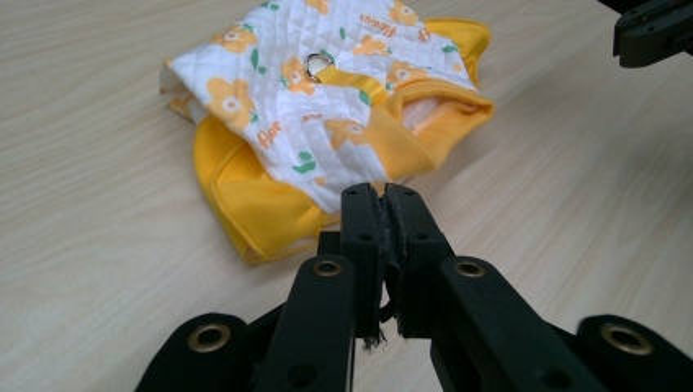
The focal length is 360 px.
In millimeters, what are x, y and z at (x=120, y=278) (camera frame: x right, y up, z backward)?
(-106, -38, -164)

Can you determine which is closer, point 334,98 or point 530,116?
point 334,98

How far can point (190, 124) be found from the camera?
8.65 inches

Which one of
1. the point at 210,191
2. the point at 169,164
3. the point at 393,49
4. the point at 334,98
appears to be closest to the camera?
the point at 210,191

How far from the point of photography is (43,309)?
0.152 m

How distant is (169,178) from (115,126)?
5.1 centimetres

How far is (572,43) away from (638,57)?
0.213 meters

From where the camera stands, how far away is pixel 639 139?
30.5 centimetres

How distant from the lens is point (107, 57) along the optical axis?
0.237m

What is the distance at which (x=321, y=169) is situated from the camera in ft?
0.592

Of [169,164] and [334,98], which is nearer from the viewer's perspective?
[169,164]

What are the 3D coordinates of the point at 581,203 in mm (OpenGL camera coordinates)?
(165, -5, -249)

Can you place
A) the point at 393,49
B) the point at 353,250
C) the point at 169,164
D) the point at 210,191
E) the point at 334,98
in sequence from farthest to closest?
1. the point at 393,49
2. the point at 334,98
3. the point at 169,164
4. the point at 210,191
5. the point at 353,250

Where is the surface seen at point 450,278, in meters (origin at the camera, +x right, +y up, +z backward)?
(0.020, -0.016, -0.069)

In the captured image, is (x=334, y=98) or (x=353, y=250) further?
(x=334, y=98)

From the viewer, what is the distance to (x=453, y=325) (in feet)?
0.215

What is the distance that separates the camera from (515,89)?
1.015ft

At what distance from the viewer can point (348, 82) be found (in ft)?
0.768

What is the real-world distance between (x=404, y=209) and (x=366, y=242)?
1.9 centimetres

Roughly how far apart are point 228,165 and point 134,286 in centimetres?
7.1

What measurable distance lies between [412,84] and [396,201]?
0.157m

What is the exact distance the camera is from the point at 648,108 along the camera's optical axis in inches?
13.21

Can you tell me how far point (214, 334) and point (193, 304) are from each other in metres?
0.117
